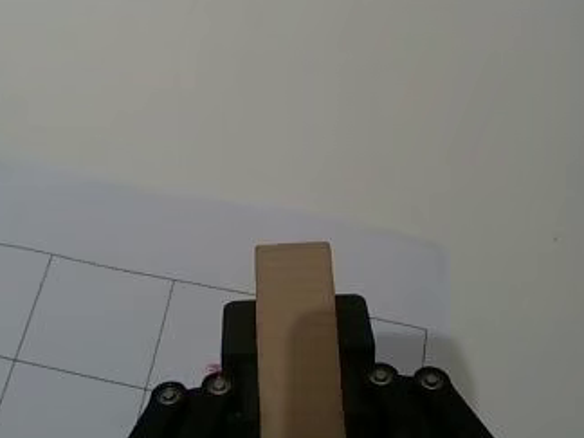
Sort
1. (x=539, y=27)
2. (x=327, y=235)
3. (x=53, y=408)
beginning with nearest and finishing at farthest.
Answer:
1. (x=53, y=408)
2. (x=327, y=235)
3. (x=539, y=27)

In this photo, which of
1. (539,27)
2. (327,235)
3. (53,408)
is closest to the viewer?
(53,408)

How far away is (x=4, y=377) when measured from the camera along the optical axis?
21.1 cm

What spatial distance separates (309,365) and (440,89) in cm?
12.7

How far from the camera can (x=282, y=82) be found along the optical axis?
246mm

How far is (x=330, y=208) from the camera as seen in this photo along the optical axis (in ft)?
0.77

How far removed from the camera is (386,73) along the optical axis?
0.818ft

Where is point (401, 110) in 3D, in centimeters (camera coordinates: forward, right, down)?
(24.6, 3.8, -3.8)

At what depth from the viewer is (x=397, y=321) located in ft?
0.74

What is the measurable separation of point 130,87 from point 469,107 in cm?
11.9

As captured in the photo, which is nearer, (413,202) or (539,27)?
(413,202)

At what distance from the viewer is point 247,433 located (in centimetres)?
15.5

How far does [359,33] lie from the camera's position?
25.3 centimetres

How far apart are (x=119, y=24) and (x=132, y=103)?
0.106ft

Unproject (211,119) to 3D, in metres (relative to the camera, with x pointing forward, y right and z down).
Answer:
(0.241, -0.028, -0.034)

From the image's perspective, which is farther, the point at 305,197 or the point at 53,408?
the point at 305,197

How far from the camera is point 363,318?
0.554ft

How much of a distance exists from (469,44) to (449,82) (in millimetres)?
18

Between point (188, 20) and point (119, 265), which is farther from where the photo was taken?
point (188, 20)

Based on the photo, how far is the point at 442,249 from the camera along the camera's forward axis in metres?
0.23

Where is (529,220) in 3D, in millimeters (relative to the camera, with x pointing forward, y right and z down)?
(238, 78, 0)

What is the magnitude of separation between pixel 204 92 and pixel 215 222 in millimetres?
47

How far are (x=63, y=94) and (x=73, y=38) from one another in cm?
2.2
